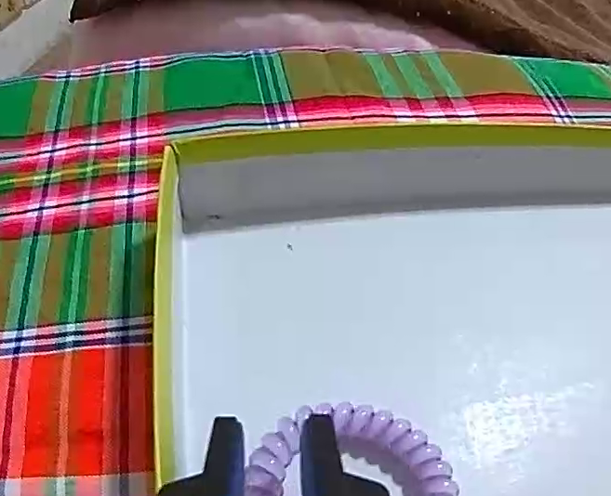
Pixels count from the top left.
Q1. Of point (16,187) and point (284,483), which one is farther from the camera?
A1. point (16,187)

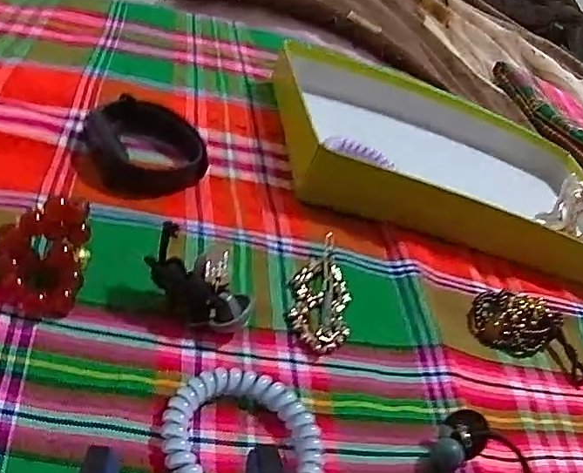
Q2. Of point (297,356) and point (348,38), which one is farther from the camera?
A2. point (348,38)

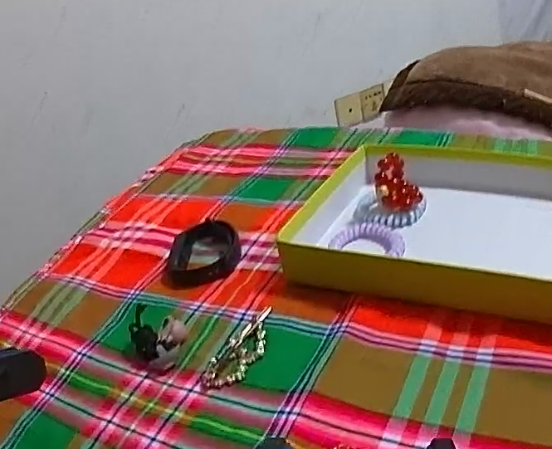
Q3. Of point (404,58) and point (450,102), which one is farther from the camera?
A3. point (404,58)

